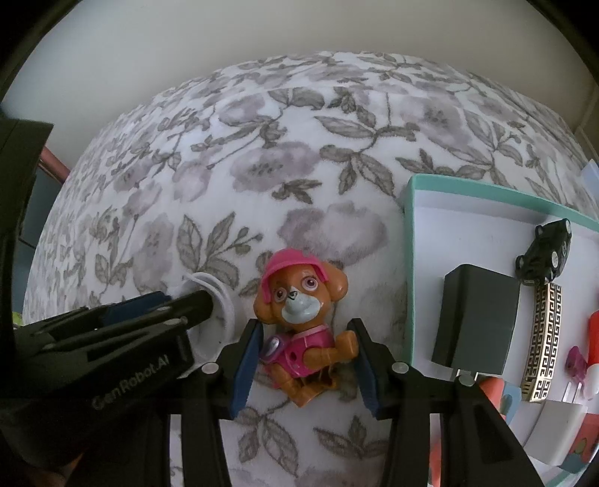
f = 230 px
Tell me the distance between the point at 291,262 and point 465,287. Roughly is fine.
9 cm

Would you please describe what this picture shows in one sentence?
A gripper holds a small brown toy dog with a pink hat and outfit above a floral-patterned cloth, beside a teal-rimmed white tray of assorted small items.

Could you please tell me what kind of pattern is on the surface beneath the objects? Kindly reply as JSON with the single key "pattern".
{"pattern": "floral"}

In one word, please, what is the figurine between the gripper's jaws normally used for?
Play

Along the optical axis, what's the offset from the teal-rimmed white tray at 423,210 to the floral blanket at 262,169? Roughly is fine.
4 cm

